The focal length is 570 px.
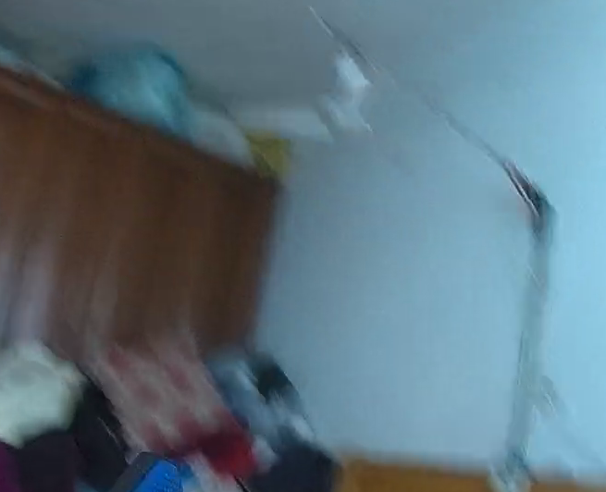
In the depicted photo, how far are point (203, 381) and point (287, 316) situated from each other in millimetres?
574

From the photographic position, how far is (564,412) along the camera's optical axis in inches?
48.27

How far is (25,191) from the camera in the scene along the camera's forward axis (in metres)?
2.20

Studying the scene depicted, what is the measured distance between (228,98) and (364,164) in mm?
873

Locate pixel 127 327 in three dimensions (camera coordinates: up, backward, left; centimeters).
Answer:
(-33.3, -236.0, 76.8)

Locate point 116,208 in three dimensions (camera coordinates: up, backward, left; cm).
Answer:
(17.3, -242.1, 83.1)

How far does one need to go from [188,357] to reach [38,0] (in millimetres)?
1707

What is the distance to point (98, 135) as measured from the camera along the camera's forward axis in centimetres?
241.4

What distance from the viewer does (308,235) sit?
2.55 metres

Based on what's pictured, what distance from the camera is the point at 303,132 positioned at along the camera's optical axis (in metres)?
2.72

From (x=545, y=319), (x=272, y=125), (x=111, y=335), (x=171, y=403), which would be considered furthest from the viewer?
(x=272, y=125)

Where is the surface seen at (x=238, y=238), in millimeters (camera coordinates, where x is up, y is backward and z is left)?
(40, -2739, 314)

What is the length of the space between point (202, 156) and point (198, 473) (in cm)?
147.5

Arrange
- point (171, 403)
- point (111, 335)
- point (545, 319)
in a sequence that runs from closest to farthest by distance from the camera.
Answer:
point (545, 319) < point (171, 403) < point (111, 335)

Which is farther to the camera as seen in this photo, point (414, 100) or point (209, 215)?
point (209, 215)

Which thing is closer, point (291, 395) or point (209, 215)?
point (291, 395)

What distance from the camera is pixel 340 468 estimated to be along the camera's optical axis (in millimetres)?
1799

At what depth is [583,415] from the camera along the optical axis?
1.18 metres

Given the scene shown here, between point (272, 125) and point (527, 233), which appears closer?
point (527, 233)

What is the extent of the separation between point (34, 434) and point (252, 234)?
1505 mm

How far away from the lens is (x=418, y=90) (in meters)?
2.21

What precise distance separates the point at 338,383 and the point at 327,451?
0.25 meters

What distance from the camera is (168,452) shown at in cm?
183.2
